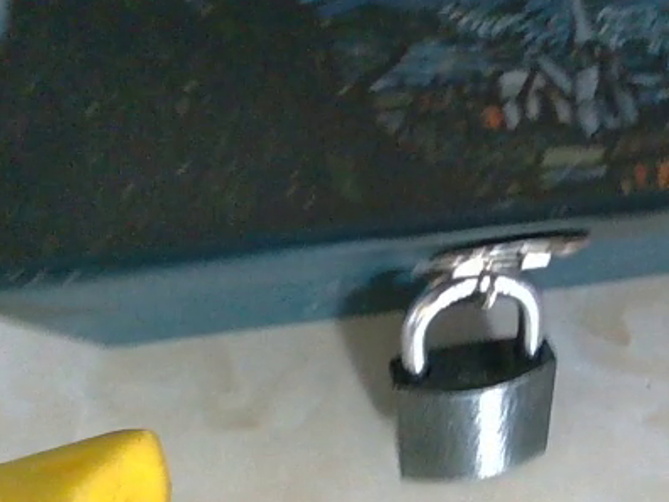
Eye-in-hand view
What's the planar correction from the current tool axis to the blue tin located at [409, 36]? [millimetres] 4 millimetres to the left, then 56 millimetres up
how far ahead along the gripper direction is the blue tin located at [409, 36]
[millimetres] ~21 millimetres
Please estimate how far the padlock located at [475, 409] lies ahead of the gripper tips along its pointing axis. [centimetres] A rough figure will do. ~3 centimetres
